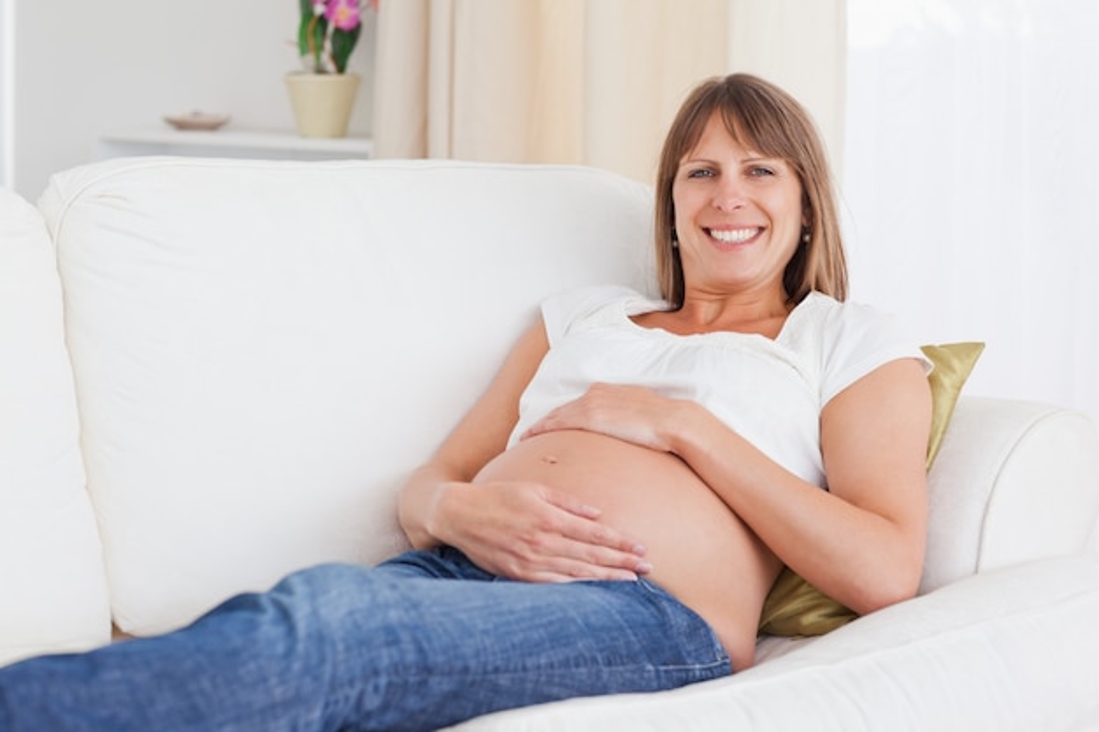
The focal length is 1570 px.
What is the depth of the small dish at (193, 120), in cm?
375.4
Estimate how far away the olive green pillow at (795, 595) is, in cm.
169.0
